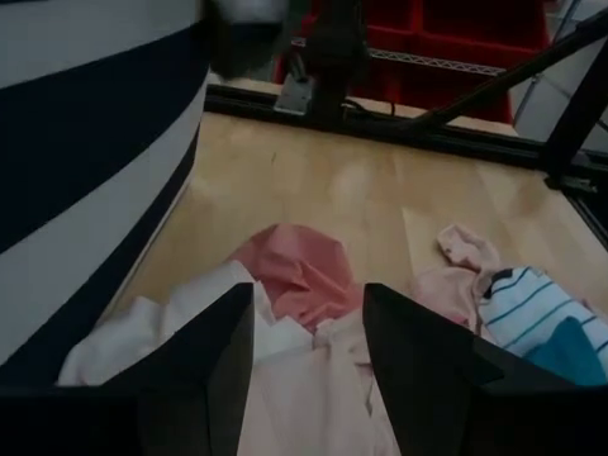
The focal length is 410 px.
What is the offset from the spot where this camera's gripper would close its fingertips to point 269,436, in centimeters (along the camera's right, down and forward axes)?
(-2.1, 9.4, 11.2)

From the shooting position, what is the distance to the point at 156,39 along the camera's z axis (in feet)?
0.643

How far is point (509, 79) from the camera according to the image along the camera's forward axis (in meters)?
0.605

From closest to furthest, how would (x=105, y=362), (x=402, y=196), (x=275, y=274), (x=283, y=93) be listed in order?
(x=105, y=362) < (x=275, y=274) < (x=402, y=196) < (x=283, y=93)

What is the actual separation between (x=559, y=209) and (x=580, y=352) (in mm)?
331

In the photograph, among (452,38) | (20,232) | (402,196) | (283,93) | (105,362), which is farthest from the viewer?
(452,38)

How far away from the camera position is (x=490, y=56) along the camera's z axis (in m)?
1.765

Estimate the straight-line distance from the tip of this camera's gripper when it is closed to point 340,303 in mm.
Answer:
246

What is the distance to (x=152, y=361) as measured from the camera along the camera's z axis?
0.207 ft

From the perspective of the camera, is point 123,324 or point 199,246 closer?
point 123,324

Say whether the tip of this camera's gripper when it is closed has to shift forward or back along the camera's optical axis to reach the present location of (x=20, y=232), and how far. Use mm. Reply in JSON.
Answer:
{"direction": "forward", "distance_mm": 50}

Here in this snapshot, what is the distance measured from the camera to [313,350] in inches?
10.70

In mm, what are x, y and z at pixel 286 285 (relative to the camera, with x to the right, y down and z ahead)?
(-15, 49, 345)

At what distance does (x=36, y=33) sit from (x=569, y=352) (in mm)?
372

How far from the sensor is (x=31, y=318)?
193 mm

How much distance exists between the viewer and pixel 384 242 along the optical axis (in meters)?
0.460

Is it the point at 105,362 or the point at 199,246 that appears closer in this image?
the point at 105,362

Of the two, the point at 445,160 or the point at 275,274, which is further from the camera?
the point at 445,160

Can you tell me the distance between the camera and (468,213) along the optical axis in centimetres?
53.8

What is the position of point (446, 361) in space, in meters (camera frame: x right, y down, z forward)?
(0.023, 0.022, 0.068)

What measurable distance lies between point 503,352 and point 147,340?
0.257 meters

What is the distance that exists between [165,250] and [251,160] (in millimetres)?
210

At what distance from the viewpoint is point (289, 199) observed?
1.628ft

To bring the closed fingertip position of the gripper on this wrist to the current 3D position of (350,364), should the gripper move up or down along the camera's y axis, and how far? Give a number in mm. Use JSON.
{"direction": "down", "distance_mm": 70}

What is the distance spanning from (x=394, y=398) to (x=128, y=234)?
23.0 centimetres

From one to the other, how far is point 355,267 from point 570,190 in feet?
1.368

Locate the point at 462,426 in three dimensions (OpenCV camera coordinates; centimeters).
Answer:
(2.4, 3.0, 6.4)
